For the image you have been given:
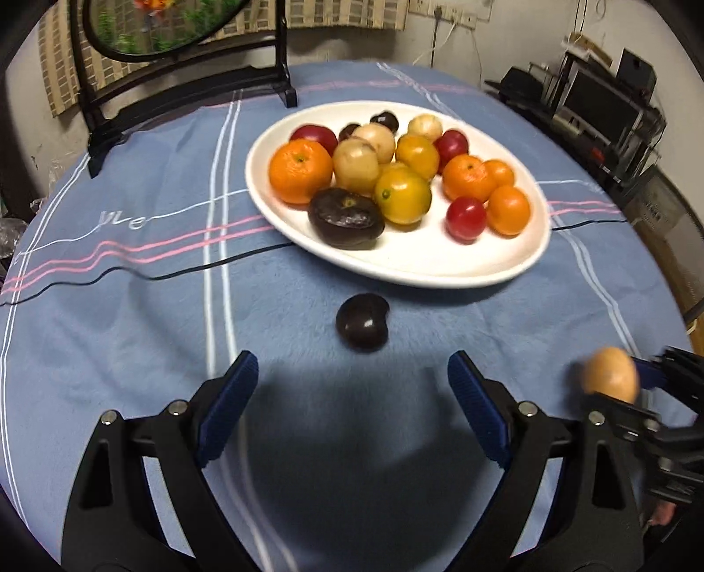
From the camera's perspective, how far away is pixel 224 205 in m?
0.201

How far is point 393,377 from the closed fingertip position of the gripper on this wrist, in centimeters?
3.0

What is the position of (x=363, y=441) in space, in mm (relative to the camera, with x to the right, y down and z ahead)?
(6, 80, 117)

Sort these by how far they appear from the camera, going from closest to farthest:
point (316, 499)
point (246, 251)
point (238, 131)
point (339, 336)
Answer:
point (316, 499) < point (339, 336) < point (246, 251) < point (238, 131)

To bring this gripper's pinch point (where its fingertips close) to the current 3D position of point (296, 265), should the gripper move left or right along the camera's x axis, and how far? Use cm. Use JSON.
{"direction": "left", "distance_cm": 3.5}

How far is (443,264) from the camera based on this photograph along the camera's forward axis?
0.175 m

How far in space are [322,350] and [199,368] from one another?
0.236 ft

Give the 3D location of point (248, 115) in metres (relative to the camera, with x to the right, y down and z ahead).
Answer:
(-0.149, -0.235, 0.317)

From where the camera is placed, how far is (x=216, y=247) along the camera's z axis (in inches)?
6.96

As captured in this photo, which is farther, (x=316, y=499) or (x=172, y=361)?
(x=172, y=361)

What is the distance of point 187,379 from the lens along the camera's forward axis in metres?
0.119

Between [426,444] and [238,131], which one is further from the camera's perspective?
[238,131]

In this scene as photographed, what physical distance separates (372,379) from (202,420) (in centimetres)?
9.2

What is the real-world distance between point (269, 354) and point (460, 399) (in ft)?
0.330

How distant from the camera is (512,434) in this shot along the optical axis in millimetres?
62

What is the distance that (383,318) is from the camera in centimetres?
13.8

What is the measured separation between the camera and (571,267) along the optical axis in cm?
18.7

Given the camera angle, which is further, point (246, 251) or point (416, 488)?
point (246, 251)

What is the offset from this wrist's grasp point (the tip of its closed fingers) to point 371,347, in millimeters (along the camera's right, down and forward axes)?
(10, 1, 7)

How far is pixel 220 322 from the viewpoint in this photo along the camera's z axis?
149mm

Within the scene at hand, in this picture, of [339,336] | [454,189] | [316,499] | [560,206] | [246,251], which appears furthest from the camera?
[560,206]

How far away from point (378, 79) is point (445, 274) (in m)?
0.427

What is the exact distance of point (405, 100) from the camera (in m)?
0.341

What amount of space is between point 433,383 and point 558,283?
14.3 centimetres

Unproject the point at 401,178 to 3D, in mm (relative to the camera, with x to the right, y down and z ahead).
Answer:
(32, -65, 165)

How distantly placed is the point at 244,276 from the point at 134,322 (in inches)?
3.24

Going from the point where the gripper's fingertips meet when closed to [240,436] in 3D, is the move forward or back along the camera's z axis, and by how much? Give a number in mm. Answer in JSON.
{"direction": "back", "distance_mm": 19}
